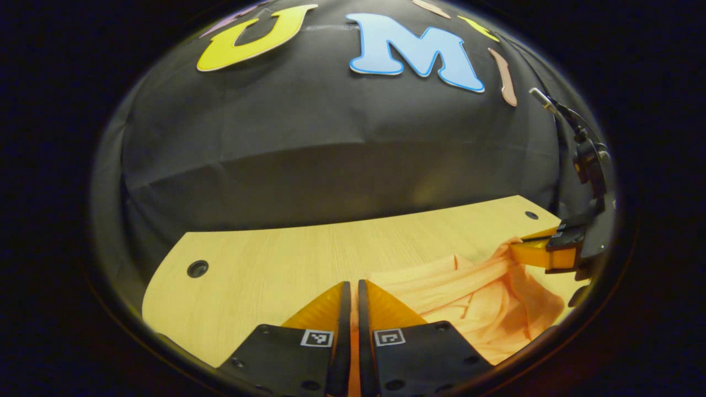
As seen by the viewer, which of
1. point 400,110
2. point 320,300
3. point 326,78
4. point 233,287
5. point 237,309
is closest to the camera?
point 320,300

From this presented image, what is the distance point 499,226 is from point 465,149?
0.800 ft

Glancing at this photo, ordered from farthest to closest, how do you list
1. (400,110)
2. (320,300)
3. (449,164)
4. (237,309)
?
1. (449,164)
2. (400,110)
3. (237,309)
4. (320,300)

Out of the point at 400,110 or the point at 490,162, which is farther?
the point at 490,162

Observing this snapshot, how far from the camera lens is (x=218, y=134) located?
26.8cm

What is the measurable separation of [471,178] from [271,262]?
0.546 meters

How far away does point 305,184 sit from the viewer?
0.350 m

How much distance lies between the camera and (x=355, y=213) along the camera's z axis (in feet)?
1.320

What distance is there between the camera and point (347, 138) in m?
0.320

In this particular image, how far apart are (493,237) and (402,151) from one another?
30.4 cm

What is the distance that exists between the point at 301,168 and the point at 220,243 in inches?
10.52

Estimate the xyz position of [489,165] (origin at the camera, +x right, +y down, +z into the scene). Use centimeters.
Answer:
(42.1, -13.2, 41.3)

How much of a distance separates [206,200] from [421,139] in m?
0.537

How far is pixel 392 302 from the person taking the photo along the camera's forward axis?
10.3cm

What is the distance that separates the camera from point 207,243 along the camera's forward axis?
0.297 metres

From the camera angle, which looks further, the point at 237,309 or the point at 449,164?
the point at 449,164

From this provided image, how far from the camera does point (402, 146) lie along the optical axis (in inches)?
13.65

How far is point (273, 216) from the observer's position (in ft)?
1.215

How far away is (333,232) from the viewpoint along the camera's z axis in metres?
0.351

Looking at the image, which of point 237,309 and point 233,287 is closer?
point 237,309

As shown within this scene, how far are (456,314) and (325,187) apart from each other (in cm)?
34.3

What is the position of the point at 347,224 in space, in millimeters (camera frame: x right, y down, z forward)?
(-12, 54, 377)

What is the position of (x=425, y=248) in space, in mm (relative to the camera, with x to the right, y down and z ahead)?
(133, 95, 295)
